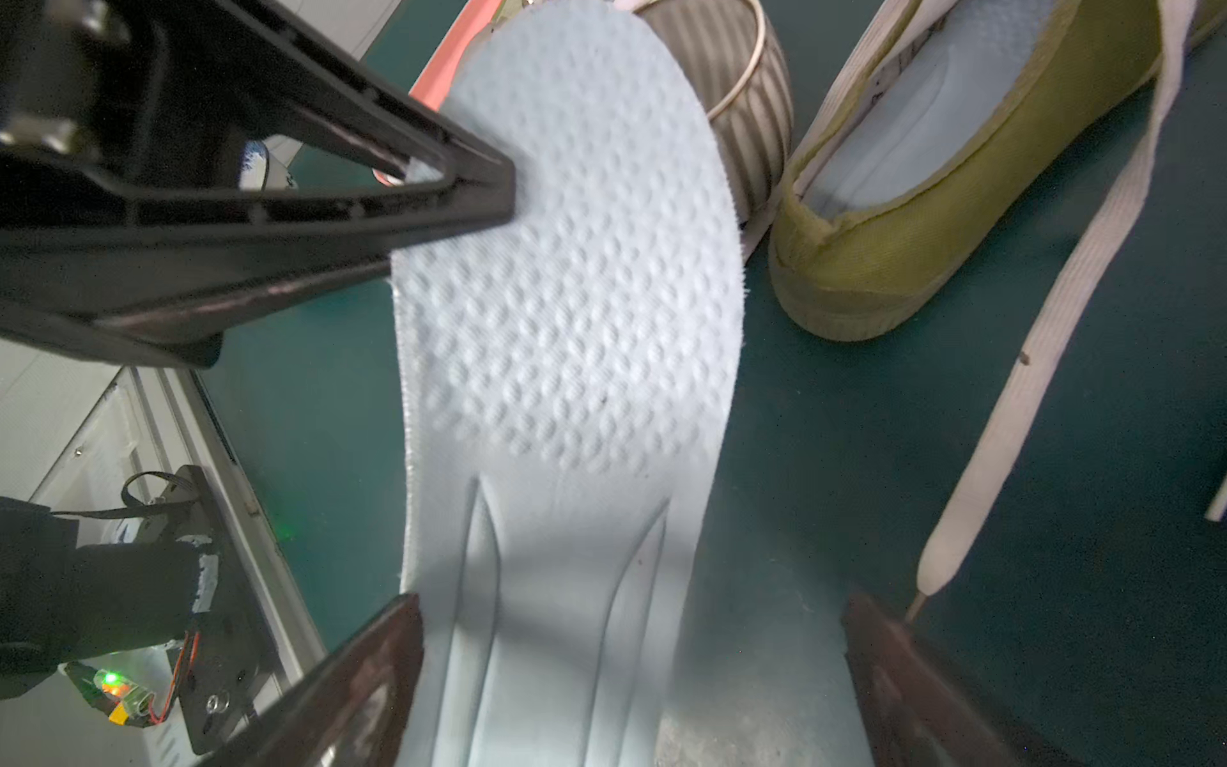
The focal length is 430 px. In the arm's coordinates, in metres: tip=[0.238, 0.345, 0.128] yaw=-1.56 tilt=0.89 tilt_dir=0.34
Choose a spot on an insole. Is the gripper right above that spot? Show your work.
Insole: at (569, 317)
Going straight down, the gripper lands at: (638, 616)
Offset right in the picture ≈ -0.005 m
Offset up in the picture ≈ 0.061 m
Picture right, in the arm's axes = (cos(yaw), sin(yaw)) = (cos(-1.56), sin(-1.56)) = (0.011, -1.000)
Picture up, in the arm's axes = (-sin(yaw), cos(yaw)) = (1.000, 0.011)
Move = offset right × picture right + offset up × picture up = -0.005 × (0.011, -1.000) + 0.061 × (1.000, 0.011) = (0.061, 0.006) m
Goal = tip + move = (0.238, 0.345) + (0.061, 0.006) = (0.299, 0.351) m
Length of the move = √(0.061² + 0.006²) = 0.061 m
Lined up (within 0.02 m)? 0.061 ≥ 0.02, so no
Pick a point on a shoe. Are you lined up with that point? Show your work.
Shoe: at (969, 89)
Going straight down, the gripper lands at: (638, 616)
Offset right in the picture ≈ 0.126 m
Offset up in the picture ≈ 0.184 m
Picture right, in the arm's axes = (cos(yaw), sin(yaw)) = (cos(-1.56), sin(-1.56)) = (0.011, -1.000)
Picture up, in the arm's axes = (-sin(yaw), cos(yaw)) = (1.000, 0.011)
Move = offset right × picture right + offset up × picture up = 0.126 × (0.011, -1.000) + 0.184 × (1.000, 0.011) = (0.185, -0.124) m
Goal = tip + move = (0.238, 0.345) + (0.185, -0.124) = (0.423, 0.221) m
Length of the move = √(0.185² + (-0.124)²) = 0.223 m
Lined up (within 0.02 m)? 0.223 ≥ 0.02, so no
